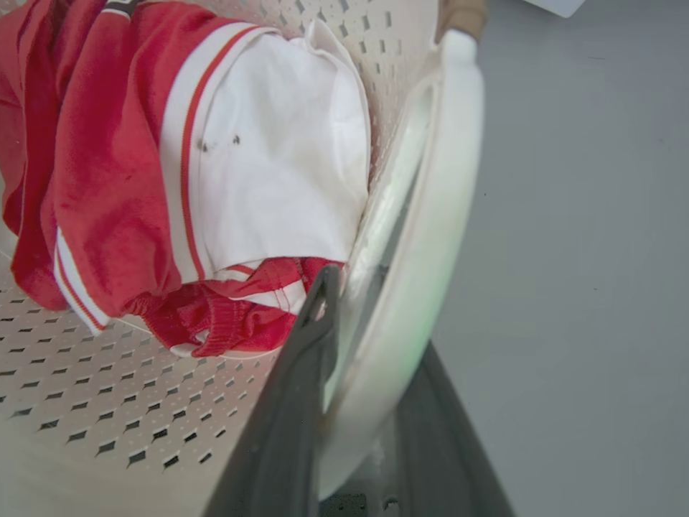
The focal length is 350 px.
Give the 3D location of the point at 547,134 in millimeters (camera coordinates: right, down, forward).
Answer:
(210, -129, 359)

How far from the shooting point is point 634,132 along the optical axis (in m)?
0.360

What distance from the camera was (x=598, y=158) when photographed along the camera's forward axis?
14.25 inches

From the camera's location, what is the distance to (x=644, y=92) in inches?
14.21

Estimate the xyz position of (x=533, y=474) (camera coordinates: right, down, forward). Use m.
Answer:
(0.198, 0.226, 0.362)

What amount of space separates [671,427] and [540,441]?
156mm

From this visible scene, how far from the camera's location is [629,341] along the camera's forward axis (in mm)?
383

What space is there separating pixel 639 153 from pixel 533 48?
16.0cm

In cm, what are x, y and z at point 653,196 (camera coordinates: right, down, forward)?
(33.0, -6.6, 36.2)

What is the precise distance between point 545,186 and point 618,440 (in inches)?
11.51

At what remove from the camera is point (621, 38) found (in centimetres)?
35.1

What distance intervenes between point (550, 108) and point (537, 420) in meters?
0.329

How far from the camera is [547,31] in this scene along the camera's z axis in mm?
357

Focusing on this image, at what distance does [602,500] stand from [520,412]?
0.135m

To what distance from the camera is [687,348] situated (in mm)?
377

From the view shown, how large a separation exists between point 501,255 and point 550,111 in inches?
6.21

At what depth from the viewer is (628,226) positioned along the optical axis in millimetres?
366

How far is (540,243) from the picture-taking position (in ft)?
1.213
